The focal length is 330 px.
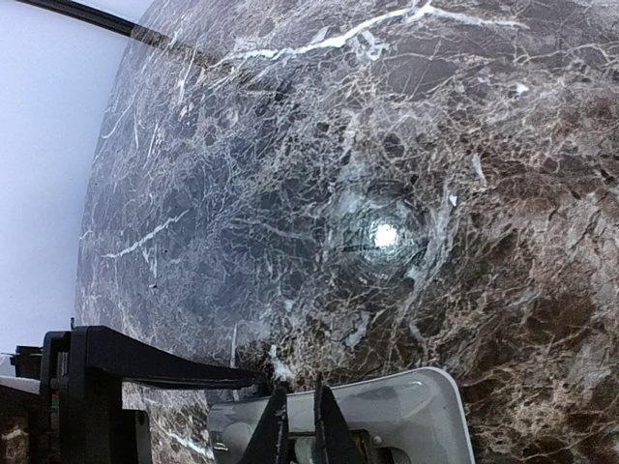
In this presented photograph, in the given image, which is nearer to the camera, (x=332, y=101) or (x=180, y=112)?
(x=332, y=101)

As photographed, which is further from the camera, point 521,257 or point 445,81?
point 445,81

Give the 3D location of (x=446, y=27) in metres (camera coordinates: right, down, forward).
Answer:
(0.057, -0.081, 0.104)

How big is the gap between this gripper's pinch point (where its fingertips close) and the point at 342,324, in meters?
0.04

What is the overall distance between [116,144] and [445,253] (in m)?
0.50

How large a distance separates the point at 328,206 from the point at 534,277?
0.08 metres

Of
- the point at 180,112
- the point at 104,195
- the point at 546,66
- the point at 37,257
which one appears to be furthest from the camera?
the point at 37,257

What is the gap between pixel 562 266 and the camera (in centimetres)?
7.2

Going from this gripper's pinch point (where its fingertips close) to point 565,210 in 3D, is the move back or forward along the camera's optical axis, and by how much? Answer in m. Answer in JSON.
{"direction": "back", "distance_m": 0.020}

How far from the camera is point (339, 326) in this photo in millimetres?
124

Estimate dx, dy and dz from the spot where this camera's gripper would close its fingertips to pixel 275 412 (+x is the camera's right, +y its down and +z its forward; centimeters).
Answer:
(-0.7, -0.6, -1.7)

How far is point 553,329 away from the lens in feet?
0.23

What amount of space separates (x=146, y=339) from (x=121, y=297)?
9.0 cm

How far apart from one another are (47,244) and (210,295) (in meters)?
0.64

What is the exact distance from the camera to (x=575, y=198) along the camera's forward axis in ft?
0.23

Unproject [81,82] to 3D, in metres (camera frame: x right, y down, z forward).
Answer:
(-0.520, -0.357, 0.614)

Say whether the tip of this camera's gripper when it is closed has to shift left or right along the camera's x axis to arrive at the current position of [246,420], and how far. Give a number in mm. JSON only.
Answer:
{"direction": "left", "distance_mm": 25}

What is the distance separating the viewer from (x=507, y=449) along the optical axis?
72mm

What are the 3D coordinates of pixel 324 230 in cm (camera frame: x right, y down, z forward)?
(1.0, -0.1, 13.6)

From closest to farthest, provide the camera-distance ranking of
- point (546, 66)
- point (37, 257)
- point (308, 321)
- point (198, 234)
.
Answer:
point (546, 66)
point (308, 321)
point (198, 234)
point (37, 257)

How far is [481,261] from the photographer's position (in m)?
0.09

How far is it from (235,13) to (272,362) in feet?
0.86

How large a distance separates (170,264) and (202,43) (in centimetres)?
20.4

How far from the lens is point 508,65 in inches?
3.44

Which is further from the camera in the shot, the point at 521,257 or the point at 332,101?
the point at 332,101

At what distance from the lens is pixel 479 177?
94 mm

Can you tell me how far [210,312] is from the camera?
188mm
